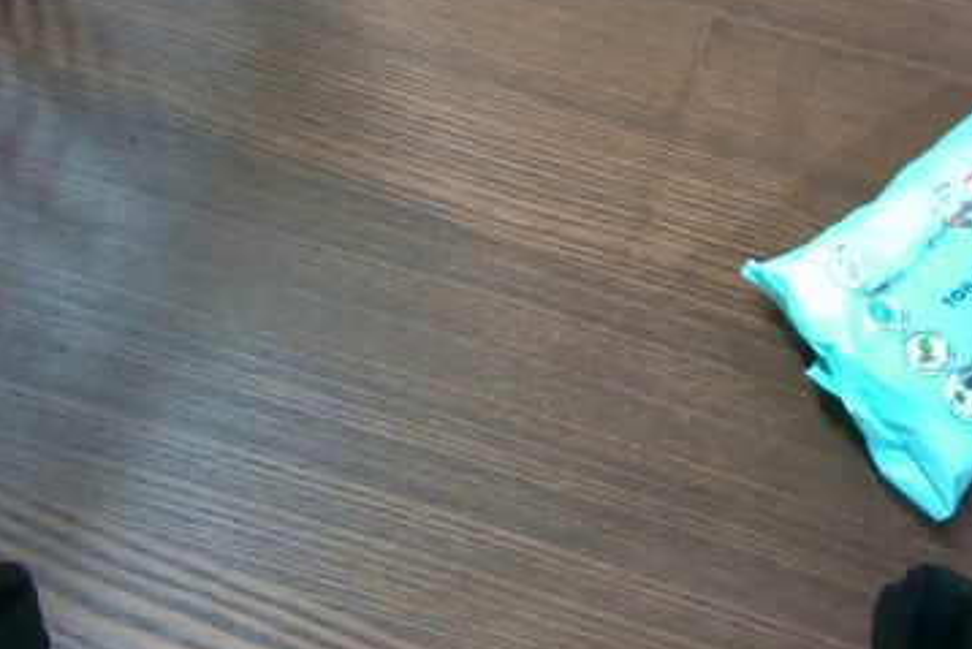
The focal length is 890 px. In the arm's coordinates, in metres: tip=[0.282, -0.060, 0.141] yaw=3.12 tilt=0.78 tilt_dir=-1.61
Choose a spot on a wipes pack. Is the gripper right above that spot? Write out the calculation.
Wipes pack: pixel (946, 297)
Going straight down, the gripper lands at: (456, 606)
Offset right in the picture ≈ 0.132 m
Offset up in the picture ≈ 0.081 m
Picture right, in the arm's axes = (cos(yaw), sin(yaw)) = (cos(3.12), sin(3.12)) = (-1.000, 0.022)
Picture up, in the arm's axes = (-sin(yaw), cos(yaw)) = (-0.022, -1.000)
Move = offset right * picture right + offset up * picture up = 0.132 * (-1.000, 0.022) + 0.081 * (-0.022, -1.000) = (-0.134, -0.078) m
Target = tip + move = (0.282, -0.060) + (-0.134, -0.078) = (0.148, -0.138) m
Length of the move = sqrt((-0.134)^2 + (-0.078)^2) = 0.155 m
Lined up (within 0.02 m)? 0.155 >= 0.02, so no
